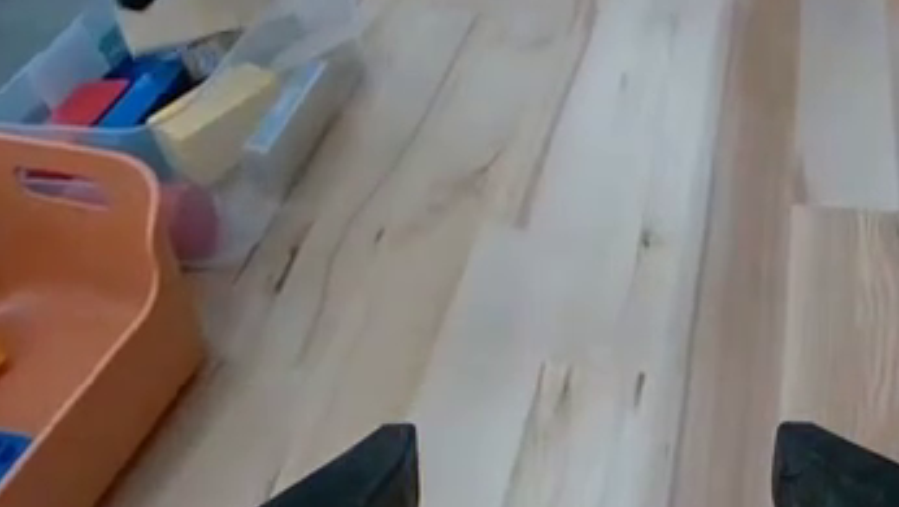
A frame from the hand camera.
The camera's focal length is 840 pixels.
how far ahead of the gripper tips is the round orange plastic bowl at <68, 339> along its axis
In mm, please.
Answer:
229 mm.
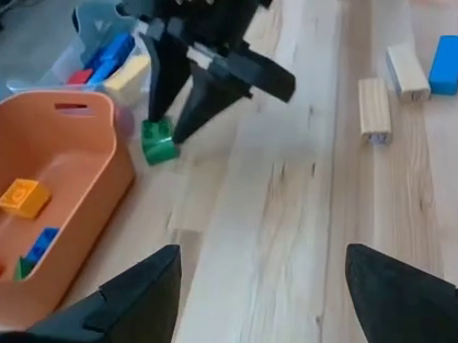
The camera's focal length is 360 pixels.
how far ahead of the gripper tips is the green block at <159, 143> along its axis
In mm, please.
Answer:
255 mm.
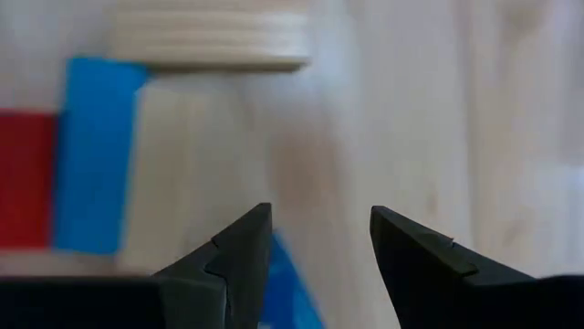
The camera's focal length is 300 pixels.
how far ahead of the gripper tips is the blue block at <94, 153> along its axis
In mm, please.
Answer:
11 mm.
